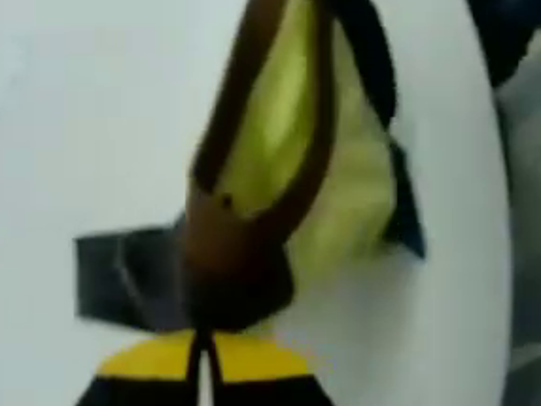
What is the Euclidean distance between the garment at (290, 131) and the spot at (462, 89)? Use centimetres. Approx. 30.9 centimetres
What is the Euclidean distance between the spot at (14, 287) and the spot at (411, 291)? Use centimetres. Approx. 34.7 centimetres
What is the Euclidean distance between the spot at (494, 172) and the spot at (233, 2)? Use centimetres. Approx. 36.1 centimetres
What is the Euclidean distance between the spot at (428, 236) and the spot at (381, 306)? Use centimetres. Approx. 7.2 centimetres
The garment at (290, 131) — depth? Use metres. Approx. 0.170 metres
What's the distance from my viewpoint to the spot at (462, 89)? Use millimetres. Approx. 388 millimetres
